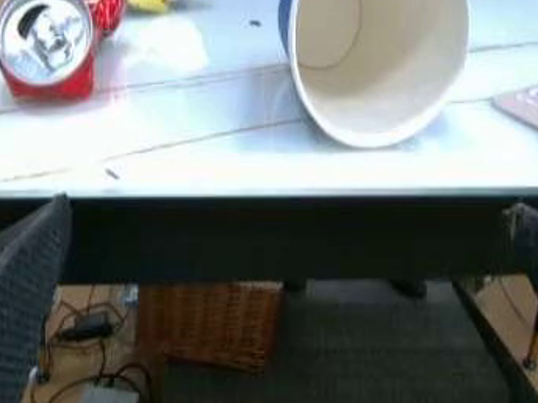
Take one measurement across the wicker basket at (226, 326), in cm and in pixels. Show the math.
Real size: about 29.6 cm
Edges: (138, 326), (276, 326)
Size in the image = 276 - 138 = 138 px
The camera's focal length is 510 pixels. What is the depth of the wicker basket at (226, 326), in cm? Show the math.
Distance = focal length * real size / size in the image = 510 * 29.6 / 138 = 109.4 cm
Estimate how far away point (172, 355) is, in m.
1.118
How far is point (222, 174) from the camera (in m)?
0.238
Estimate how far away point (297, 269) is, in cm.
25.1
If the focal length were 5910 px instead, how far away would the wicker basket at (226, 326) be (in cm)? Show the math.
Distance = focal length * real size / size in the image = 5910 * 29.6 / 138 = 1267.7 cm
